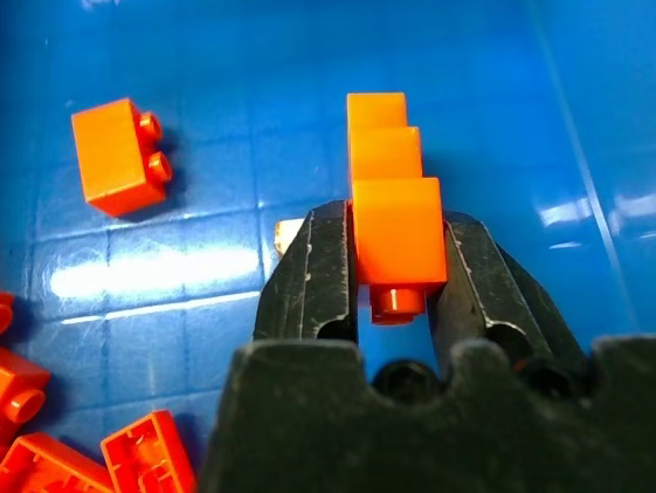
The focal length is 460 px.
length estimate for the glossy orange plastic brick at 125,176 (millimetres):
34
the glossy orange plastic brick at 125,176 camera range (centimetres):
14
